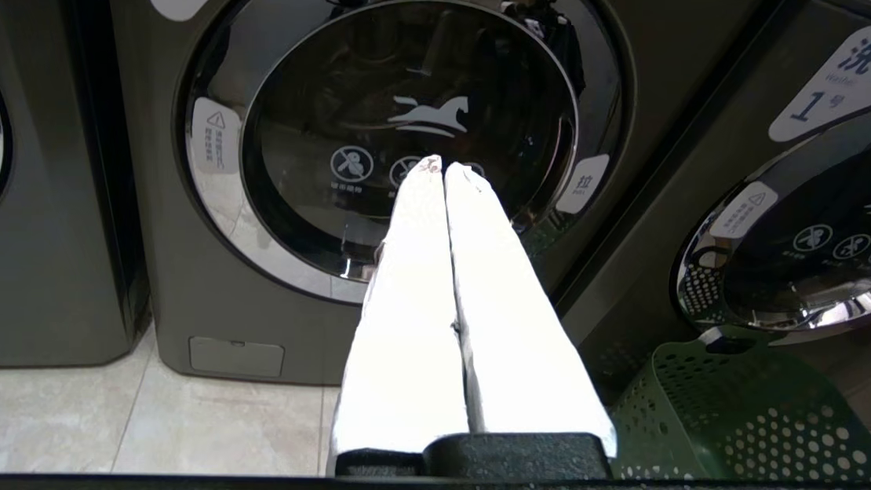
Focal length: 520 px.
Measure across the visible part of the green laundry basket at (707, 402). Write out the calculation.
Real span ≈ 39.5 cm
Endpoints: (618, 402), (847, 404)
Span in the image = √((847 − 618)² + (404 − 402)²) = 229 px
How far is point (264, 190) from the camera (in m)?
0.655
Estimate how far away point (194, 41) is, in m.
0.508
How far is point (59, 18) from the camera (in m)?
0.516
